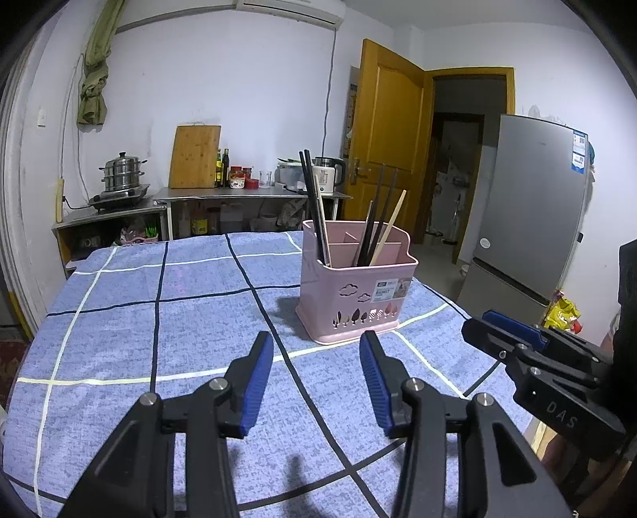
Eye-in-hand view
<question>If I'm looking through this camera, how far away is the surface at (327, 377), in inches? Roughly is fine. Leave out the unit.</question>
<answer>10</answer>
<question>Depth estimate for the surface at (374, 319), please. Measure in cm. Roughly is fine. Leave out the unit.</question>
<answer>34</answer>
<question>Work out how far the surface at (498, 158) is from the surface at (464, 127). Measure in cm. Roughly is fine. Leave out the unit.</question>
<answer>254</answer>
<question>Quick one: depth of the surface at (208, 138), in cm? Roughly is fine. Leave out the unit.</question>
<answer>131</answer>
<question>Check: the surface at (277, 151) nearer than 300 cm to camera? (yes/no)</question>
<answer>Yes.</answer>
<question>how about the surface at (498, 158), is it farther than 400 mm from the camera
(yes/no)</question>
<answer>Yes.</answer>
